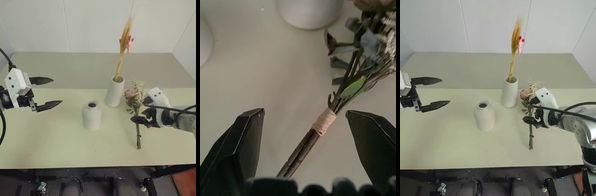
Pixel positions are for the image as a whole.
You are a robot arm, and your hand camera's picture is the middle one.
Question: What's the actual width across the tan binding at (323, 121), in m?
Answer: 0.012

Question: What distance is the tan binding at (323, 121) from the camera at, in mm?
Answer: 140

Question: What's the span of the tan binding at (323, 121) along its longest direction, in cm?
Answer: 2.3

